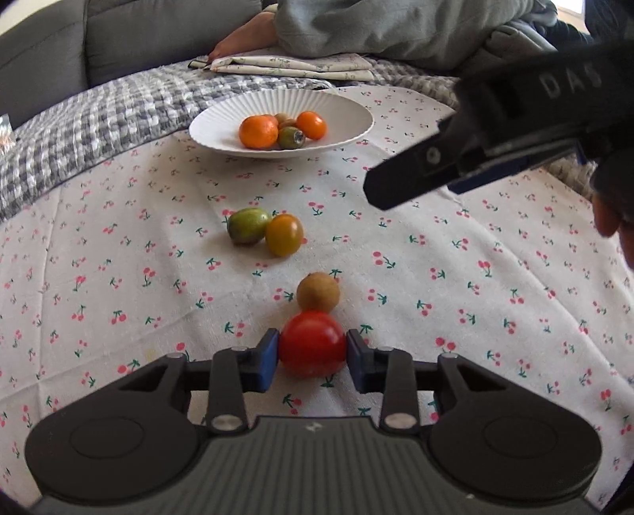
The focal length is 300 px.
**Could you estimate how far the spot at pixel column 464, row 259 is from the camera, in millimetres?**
223 mm.

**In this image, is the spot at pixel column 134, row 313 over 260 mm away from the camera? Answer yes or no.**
No.

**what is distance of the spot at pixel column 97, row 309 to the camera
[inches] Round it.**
7 in.

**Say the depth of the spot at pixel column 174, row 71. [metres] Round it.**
0.56 m.

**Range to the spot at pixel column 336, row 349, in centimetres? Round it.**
14 cm.

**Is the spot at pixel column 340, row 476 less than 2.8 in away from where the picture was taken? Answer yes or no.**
Yes.

